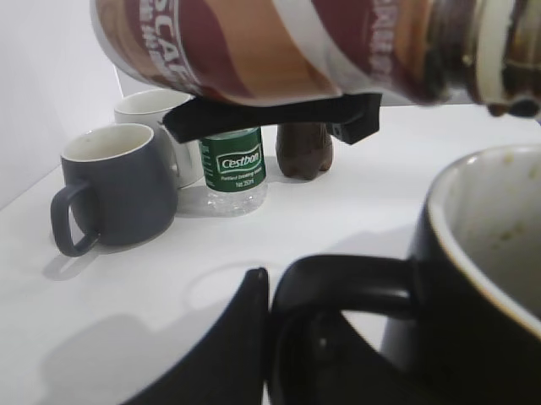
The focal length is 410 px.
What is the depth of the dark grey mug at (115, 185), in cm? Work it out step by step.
Actual size ≈ 10.1 cm
Endpoints: (52, 200), (172, 173)
Size in the image = √((172 - 52)² + (200 - 173)²) = 123 px
Distance from the camera = focal length × actual size / size in the image = 410 × 10.1 / 123 = 33.7 cm
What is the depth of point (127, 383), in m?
0.245
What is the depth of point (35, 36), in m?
0.488
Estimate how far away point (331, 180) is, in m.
0.433
